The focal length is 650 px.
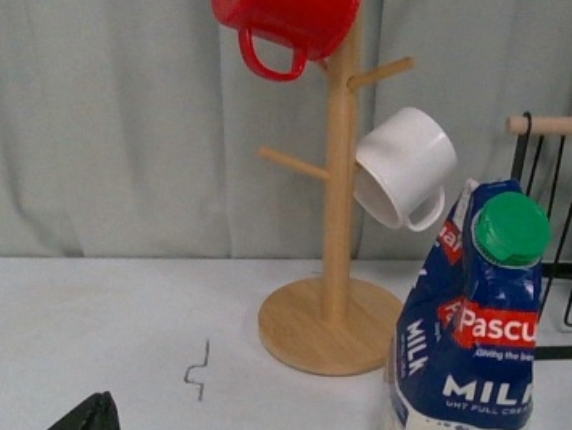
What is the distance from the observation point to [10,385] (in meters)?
0.476

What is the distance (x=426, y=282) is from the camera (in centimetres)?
35.0

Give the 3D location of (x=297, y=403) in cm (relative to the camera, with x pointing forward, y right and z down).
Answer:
(45.7, 0.8, 13.6)

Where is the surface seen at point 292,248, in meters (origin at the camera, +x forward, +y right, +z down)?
(0.627, 0.007, 0.033)

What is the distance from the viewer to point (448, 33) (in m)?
0.496

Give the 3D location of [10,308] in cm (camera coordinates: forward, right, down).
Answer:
(56.4, -24.0, 8.2)

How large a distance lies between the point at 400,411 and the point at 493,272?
0.092 metres

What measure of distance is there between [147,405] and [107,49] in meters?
0.271

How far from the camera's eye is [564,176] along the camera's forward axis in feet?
1.816

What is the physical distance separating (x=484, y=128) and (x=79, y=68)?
33.1 centimetres

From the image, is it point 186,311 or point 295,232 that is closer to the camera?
point 186,311

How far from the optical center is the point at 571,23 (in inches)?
20.05

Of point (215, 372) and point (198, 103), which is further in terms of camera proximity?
point (198, 103)

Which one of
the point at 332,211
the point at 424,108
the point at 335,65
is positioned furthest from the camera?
the point at 424,108

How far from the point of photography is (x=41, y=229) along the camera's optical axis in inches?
24.38

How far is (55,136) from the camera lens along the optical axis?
0.550m

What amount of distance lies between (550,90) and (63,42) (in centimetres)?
39.3

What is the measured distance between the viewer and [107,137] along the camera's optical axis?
0.551m

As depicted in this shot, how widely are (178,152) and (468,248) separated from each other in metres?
0.337

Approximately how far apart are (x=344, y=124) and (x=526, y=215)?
0.640 ft

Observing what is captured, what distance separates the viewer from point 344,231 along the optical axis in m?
0.479

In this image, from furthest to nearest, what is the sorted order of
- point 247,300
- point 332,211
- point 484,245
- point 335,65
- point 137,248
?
point 137,248 → point 247,300 → point 332,211 → point 335,65 → point 484,245

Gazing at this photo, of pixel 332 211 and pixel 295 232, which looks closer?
pixel 332 211
